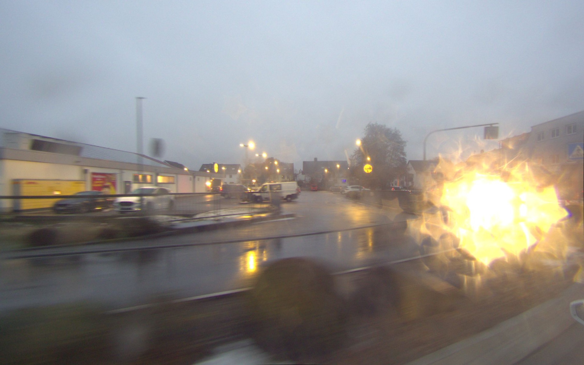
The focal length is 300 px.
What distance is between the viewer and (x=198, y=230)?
9.59 meters

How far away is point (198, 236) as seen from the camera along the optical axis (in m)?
8.62

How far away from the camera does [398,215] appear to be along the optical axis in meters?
14.9

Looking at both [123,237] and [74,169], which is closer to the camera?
[123,237]

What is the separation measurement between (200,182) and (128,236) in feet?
153

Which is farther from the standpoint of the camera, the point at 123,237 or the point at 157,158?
the point at 157,158

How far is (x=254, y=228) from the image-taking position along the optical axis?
34.0 ft

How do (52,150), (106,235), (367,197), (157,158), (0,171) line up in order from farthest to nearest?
(367,197)
(52,150)
(0,171)
(157,158)
(106,235)

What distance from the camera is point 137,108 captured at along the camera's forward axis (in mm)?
16238

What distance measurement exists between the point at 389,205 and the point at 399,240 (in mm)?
10777

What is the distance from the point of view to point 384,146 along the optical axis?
71.3m

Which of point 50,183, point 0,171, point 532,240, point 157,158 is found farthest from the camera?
point 50,183

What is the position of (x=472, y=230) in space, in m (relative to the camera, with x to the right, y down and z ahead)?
(5.78, 1.44, 9.74)

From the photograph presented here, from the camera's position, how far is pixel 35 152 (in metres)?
20.9

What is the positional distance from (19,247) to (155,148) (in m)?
3.97

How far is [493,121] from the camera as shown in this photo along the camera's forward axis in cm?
2144

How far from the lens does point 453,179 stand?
887 inches

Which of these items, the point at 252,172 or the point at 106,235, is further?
the point at 252,172

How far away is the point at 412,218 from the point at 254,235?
869cm

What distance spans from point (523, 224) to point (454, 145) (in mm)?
18030

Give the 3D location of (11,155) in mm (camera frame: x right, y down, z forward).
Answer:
(-18159, -1773, 19254)

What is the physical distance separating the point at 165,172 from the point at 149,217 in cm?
3368

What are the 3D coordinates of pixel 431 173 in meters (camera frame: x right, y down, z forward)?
(10.62, -0.86, 23.20)
